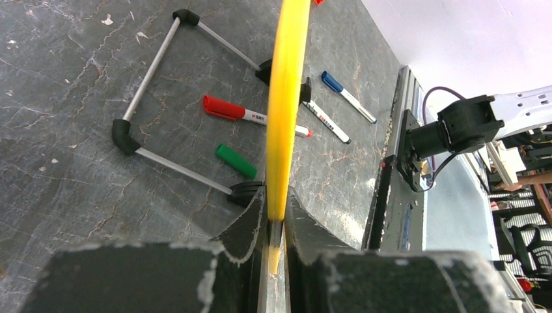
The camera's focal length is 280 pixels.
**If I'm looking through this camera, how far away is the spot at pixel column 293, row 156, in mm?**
About 320 mm from the camera.

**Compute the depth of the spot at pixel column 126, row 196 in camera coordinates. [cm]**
It's roughly 18.8 cm from the lens.

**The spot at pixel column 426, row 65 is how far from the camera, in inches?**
About 29.8 in.

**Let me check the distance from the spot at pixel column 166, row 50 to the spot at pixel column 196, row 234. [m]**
Just about 0.159 m.

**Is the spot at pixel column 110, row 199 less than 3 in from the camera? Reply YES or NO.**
NO

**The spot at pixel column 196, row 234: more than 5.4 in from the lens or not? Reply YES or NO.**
YES

